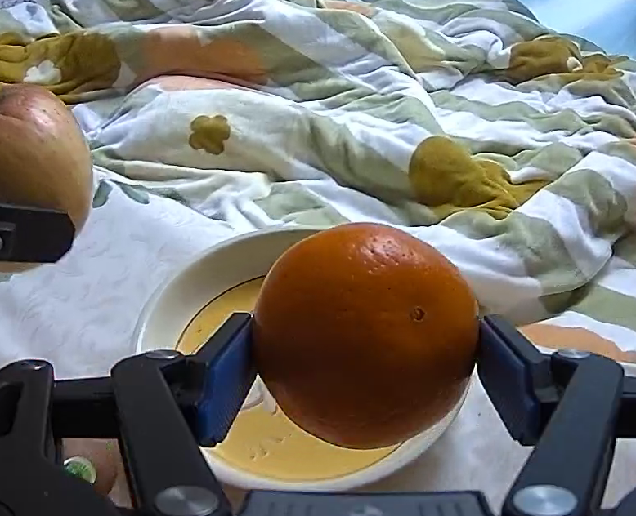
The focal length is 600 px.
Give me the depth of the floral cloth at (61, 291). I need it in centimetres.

41.9

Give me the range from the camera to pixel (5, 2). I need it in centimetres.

114.3

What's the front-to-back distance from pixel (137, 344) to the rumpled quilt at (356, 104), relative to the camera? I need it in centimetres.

55.5

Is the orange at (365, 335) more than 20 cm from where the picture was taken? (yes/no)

No.

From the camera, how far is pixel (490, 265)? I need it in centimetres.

59.4

